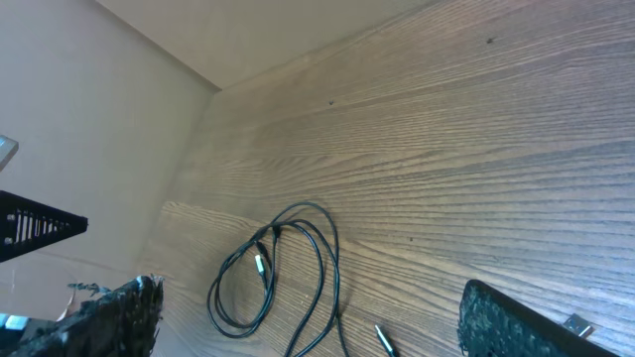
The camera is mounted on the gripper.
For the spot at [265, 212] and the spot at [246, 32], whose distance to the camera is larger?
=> spot at [246, 32]
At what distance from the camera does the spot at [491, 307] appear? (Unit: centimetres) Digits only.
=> 7.9
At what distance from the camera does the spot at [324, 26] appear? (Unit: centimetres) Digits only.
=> 61.0
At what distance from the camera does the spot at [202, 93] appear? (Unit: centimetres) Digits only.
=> 104.8
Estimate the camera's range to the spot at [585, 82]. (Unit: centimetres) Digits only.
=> 28.9
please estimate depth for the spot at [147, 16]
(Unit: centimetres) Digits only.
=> 79.2
